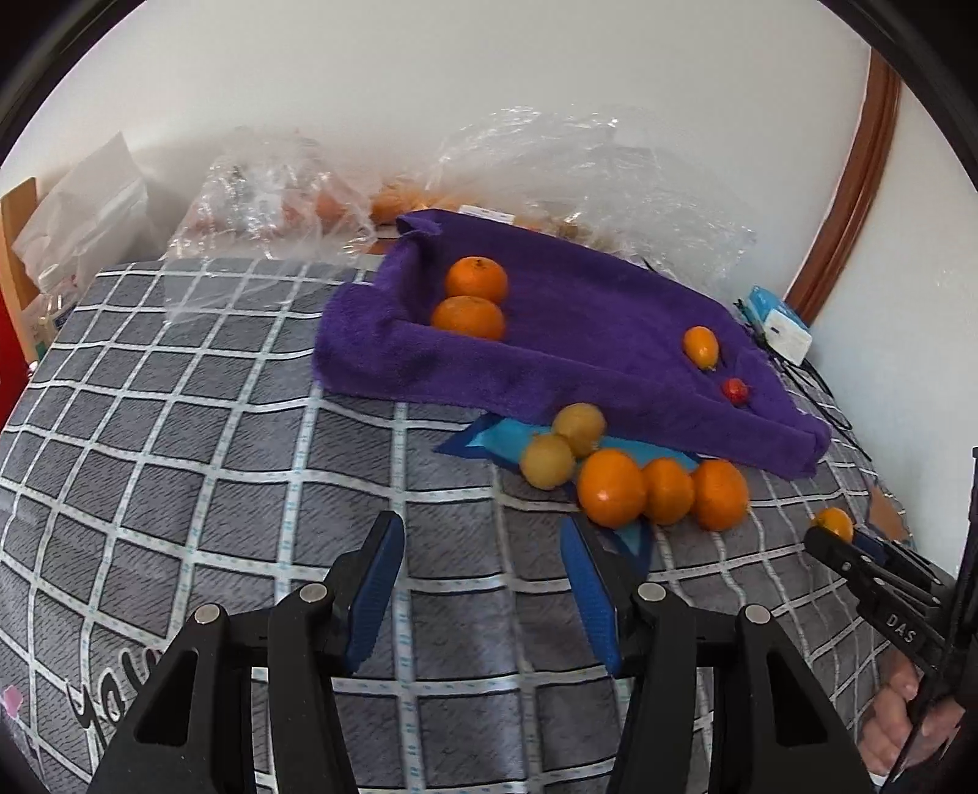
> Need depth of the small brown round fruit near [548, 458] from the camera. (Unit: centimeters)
Roughly 16.1 centimeters.
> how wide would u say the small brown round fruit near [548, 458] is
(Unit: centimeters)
Something like 2.3 centimeters.
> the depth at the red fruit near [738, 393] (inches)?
It's about 10.0 inches away.
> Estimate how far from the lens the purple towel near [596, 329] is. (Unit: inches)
Somewhere near 10.9 inches.
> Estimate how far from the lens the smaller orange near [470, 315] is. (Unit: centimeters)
I'd say 19.3 centimeters.
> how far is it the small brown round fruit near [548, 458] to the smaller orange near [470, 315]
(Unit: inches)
They're about 3.4 inches apart.
